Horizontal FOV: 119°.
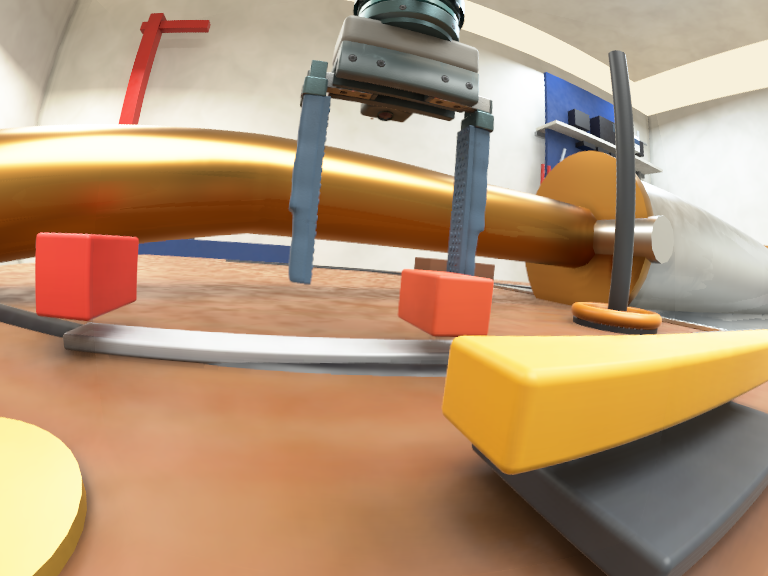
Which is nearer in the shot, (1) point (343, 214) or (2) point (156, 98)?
(1) point (343, 214)

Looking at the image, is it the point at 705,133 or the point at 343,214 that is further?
the point at 705,133

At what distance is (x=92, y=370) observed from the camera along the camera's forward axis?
112 mm

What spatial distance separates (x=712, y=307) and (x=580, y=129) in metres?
3.321

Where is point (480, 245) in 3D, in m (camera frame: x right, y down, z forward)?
(0.131, -0.058, 0.490)

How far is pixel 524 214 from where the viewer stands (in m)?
0.485

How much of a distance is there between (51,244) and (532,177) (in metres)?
3.792

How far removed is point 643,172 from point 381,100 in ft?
16.361

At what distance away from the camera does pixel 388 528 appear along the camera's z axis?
0.203 feet

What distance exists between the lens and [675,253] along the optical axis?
1.597 ft

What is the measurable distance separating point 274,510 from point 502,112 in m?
3.789

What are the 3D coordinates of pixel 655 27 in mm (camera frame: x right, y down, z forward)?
(3377, -3241, 2911)

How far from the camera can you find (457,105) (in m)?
0.195

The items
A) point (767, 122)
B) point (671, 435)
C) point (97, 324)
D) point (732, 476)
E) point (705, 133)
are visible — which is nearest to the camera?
point (732, 476)

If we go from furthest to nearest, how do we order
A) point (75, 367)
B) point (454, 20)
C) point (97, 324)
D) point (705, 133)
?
point (705, 133) → point (454, 20) → point (97, 324) → point (75, 367)

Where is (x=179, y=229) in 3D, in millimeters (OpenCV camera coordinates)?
(-179, -51, 289)

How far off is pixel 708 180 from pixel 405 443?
4999 millimetres

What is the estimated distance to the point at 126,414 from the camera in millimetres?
88

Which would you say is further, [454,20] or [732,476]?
[454,20]

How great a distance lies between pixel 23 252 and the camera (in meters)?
0.188

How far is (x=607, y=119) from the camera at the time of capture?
3174 millimetres

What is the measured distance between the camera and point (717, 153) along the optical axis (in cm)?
287.8

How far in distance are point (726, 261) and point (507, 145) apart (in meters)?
3.042
